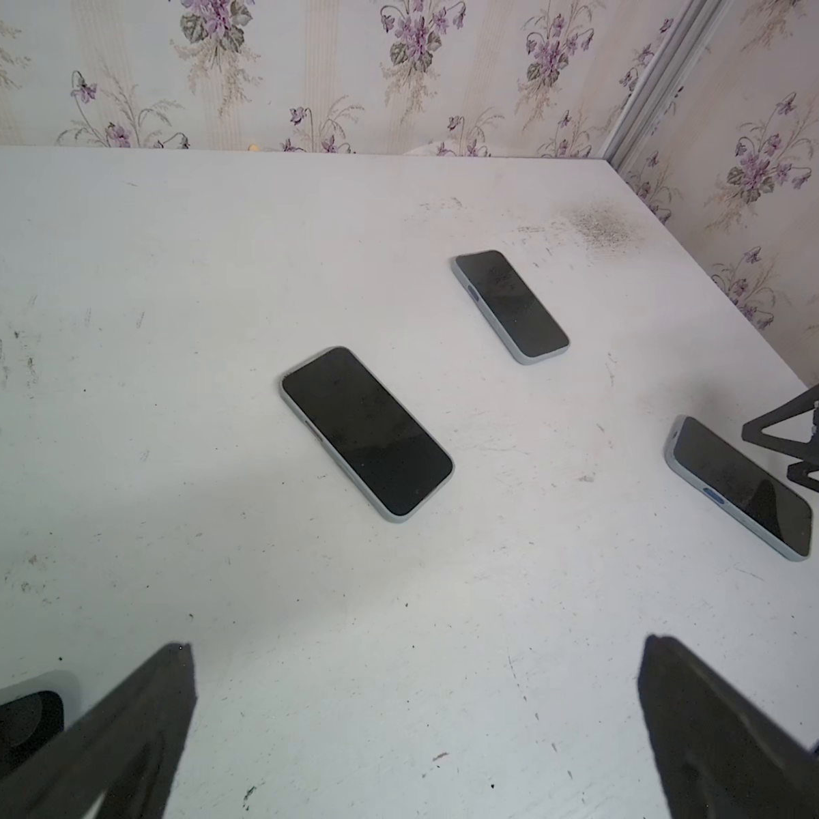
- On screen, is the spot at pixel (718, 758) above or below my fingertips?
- below
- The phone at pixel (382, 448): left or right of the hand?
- left
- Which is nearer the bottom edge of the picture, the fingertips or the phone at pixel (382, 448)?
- the fingertips
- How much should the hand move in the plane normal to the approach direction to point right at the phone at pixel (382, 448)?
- 1.1 inches to the left, 4.2 inches down
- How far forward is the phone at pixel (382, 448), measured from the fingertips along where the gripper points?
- roughly 10.0 inches
